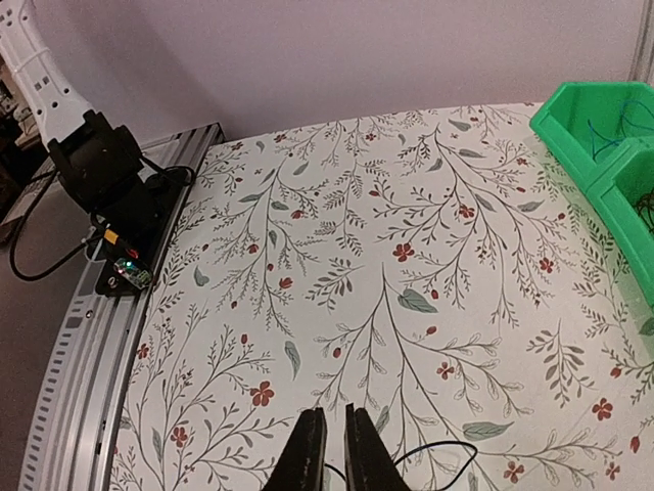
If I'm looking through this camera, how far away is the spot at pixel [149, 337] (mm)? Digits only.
288
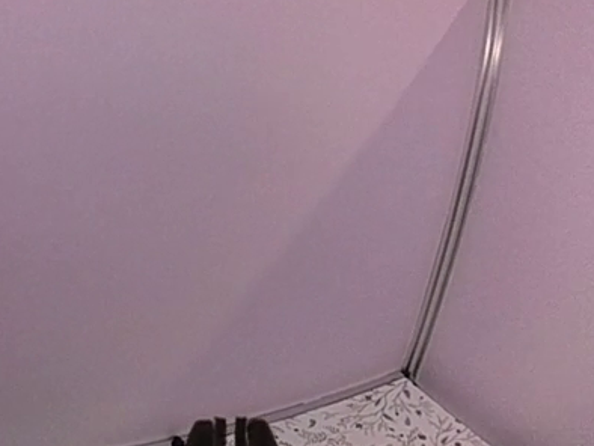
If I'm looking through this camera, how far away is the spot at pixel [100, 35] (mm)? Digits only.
529
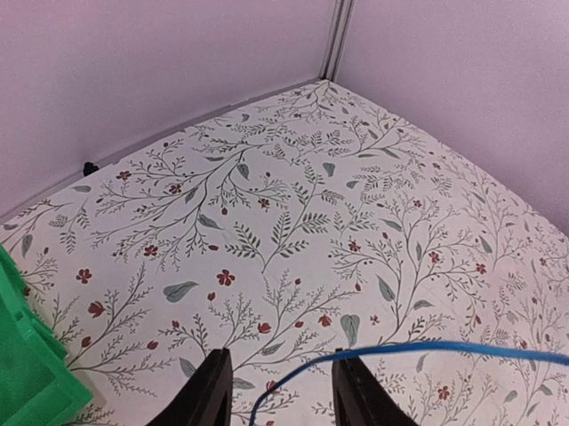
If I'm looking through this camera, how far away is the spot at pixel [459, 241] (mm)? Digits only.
357
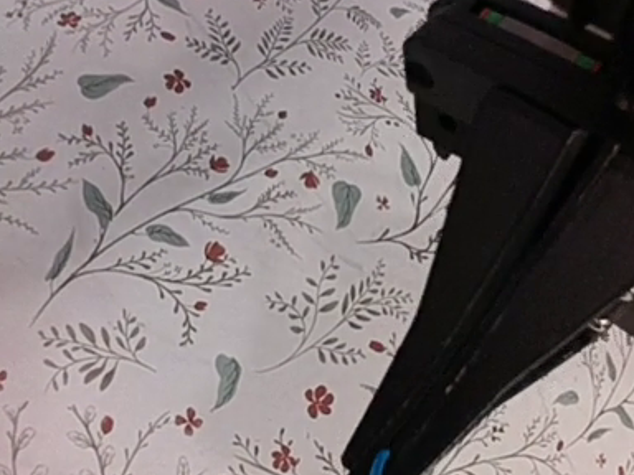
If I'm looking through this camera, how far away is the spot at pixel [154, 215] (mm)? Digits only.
285
